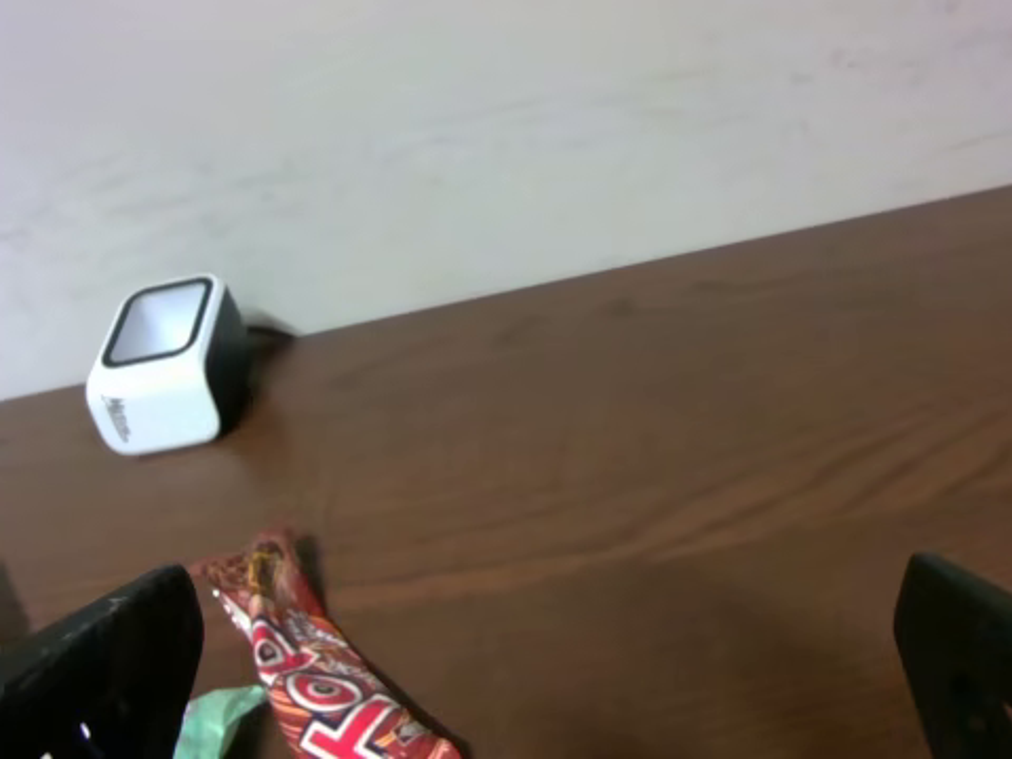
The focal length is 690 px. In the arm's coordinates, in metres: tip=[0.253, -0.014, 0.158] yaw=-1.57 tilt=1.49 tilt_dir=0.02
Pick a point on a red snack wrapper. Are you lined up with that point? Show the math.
Red snack wrapper: at (344, 719)
Going straight down, the gripper lands: below the picture
Error right in the picture ≈ -0.101 m
Error up in the picture ≈ 0.088 m
Picture right, in the arm's axes = (cos(yaw), sin(yaw)) = (cos(-1.57), sin(-1.57)) = (0.001, -1.000)
Picture up, in the arm's axes = (-sin(yaw), cos(yaw)) = (1.000, 0.001)
Move = error right × picture right + error up × picture up = -0.101 × (0.001, -1.000) + 0.088 × (1.000, 0.001) = (0.088, 0.101) m
Target = tip + move = (0.253, -0.014) + (0.088, 0.101) = (0.341, 0.087) m
Length of the move = √(0.088² + 0.101²) = 0.134 m
Lined up (within 0.02 m)? 0.134 ≥ 0.02, so no
